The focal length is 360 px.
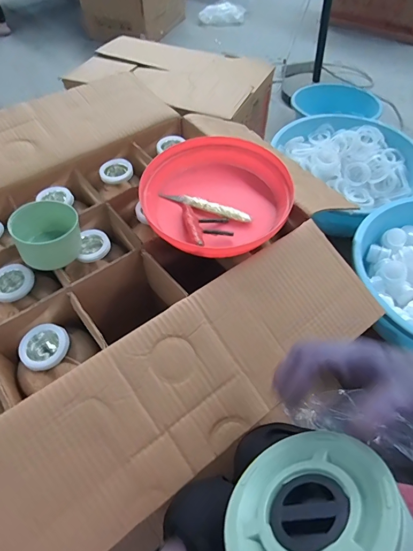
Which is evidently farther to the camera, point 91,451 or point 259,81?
point 259,81

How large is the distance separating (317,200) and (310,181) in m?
0.09

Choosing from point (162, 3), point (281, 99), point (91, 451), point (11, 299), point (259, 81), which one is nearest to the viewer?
point (91, 451)

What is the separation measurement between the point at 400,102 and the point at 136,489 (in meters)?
1.97

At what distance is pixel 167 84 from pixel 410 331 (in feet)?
3.74

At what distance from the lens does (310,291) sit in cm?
51.2

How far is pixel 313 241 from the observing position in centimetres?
53.6

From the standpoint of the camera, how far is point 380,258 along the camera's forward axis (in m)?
0.74

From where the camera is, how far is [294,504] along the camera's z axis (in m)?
0.28

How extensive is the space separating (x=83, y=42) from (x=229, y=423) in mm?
2421

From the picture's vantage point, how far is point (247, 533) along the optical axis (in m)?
0.27

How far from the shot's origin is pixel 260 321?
18.96 inches

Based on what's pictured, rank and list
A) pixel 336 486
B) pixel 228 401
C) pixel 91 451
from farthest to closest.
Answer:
1. pixel 228 401
2. pixel 91 451
3. pixel 336 486

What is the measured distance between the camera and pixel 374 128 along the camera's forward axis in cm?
91.4

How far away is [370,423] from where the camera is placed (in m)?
0.28

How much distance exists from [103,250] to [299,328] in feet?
1.01

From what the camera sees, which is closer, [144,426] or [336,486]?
[336,486]

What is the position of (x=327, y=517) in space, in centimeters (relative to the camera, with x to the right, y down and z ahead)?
(8.5, 17.0, 25.5)

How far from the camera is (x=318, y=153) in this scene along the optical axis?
878mm

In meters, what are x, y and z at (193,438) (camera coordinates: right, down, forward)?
(-0.015, 0.190, 0.422)

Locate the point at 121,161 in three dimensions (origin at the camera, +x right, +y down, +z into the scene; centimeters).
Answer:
(-15.1, -20.2, 64.2)

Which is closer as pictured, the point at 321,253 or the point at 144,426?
the point at 144,426

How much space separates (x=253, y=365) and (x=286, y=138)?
646 millimetres
